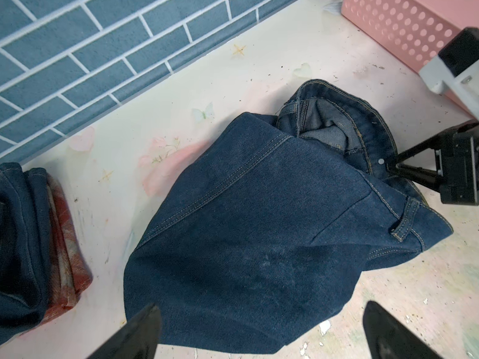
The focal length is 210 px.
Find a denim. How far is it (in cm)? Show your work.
Location: (287, 212)
Opposite edges: (207, 150), (325, 319)
Apparent span = √((325 − 207)² + (319 − 150)²) = 206 px
Real span ≈ 25.1 cm
Depth = focal length × real span ÷ apparent span = 210 × 25.1 ÷ 206 = 25.6 cm
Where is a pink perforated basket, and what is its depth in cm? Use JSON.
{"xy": [413, 21], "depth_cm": 31.7}
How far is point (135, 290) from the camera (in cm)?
24.9
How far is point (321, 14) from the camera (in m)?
0.420
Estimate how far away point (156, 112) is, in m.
0.387
